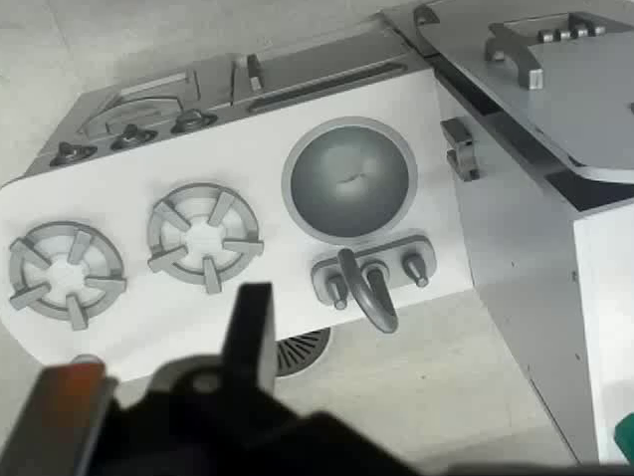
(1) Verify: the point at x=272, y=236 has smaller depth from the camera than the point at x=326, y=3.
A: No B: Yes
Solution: B
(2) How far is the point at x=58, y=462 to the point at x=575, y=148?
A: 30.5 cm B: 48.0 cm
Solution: B
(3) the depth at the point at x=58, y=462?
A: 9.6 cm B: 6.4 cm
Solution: A
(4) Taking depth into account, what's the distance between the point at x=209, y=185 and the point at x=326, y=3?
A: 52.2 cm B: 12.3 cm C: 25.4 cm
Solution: A
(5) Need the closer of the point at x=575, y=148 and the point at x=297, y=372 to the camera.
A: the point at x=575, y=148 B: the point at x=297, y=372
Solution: A
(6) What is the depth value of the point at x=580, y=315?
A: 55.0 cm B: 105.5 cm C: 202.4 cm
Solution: A
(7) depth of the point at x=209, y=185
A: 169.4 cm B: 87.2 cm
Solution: B
